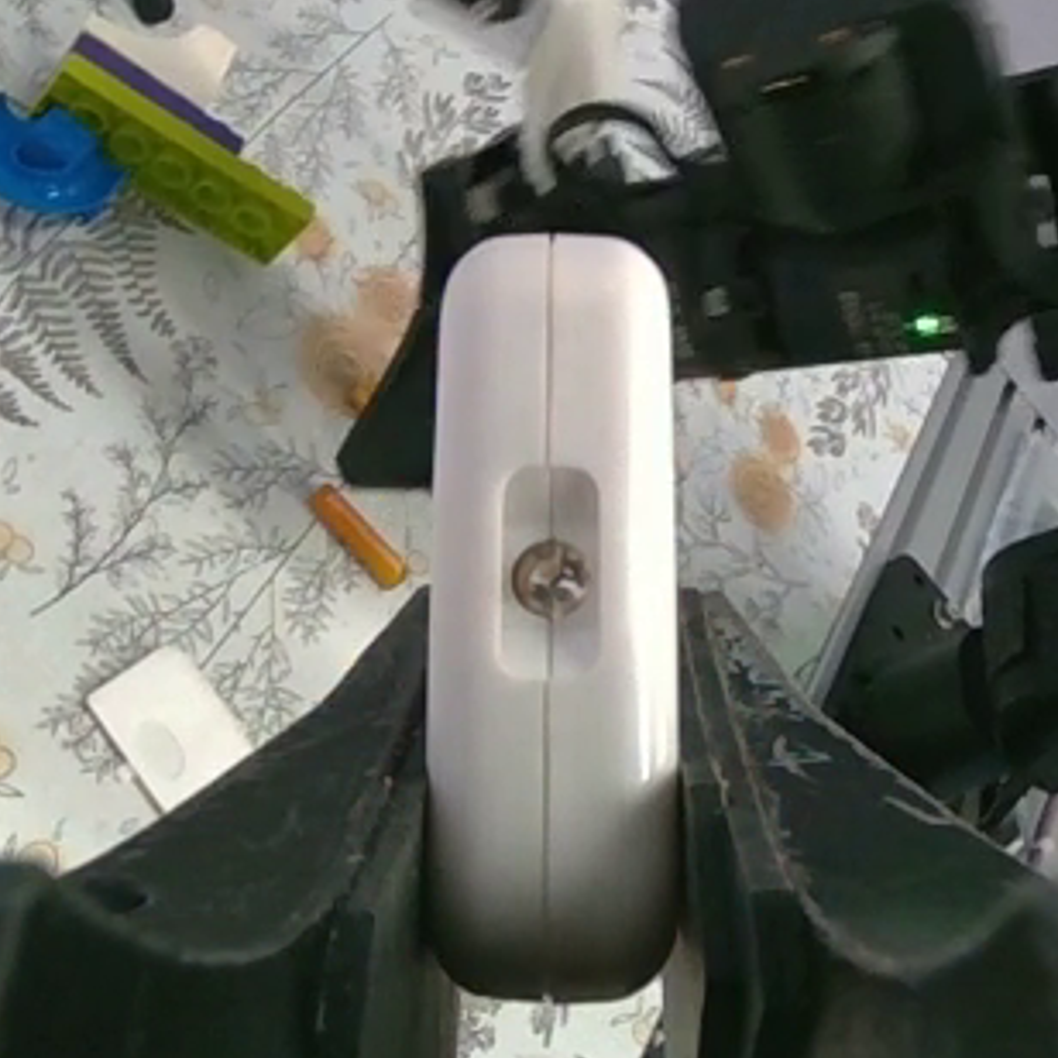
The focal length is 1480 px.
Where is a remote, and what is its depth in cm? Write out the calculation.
Location: (544, 455)
Endpoints: (553, 238), (553, 997)
Span in pixels = 997 - 238 = 759 px
True span ~ 5.2 cm
Depth = focal length * true span / span in pixels = 1480 * 5.2 / 759 = 10.1 cm
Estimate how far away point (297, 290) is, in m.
0.54
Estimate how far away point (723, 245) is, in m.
0.40
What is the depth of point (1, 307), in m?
0.46
